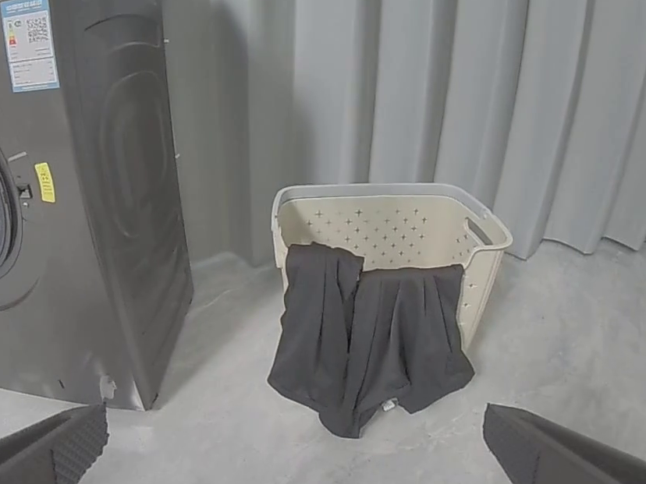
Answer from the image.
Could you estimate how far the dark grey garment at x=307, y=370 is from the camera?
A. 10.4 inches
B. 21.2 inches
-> B.
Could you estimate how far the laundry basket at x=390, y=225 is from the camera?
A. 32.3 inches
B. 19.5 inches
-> A.
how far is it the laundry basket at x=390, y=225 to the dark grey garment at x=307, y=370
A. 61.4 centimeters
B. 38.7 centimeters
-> B.
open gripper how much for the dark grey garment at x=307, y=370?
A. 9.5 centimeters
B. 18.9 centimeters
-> A.
